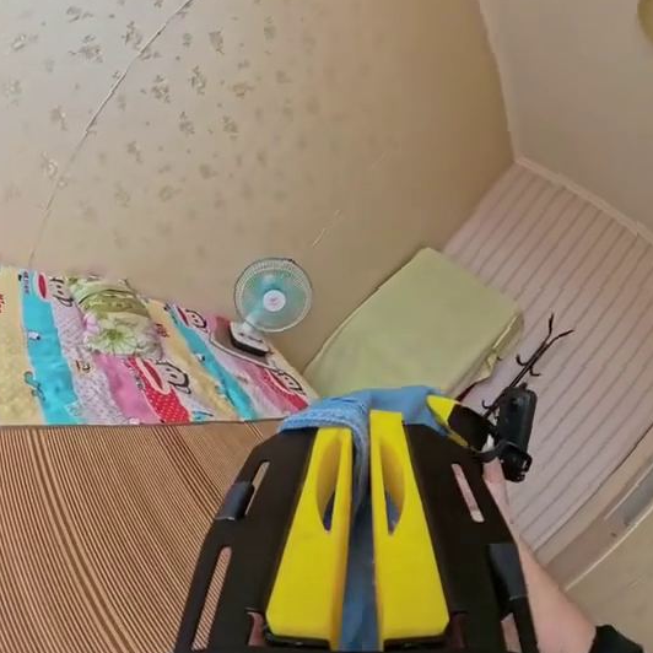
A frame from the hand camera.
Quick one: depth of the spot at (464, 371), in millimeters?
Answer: Its depth is about 2093 mm.
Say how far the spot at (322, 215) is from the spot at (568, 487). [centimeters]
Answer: Around 250.5 cm, point to point.
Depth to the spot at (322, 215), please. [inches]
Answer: Estimated at 72.0 in.
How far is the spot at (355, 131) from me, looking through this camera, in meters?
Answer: The camera is 1.639 m from the spot at (355, 131).
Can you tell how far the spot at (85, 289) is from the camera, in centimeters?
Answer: About 106.7 cm.
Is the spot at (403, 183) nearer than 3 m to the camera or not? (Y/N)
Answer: Y
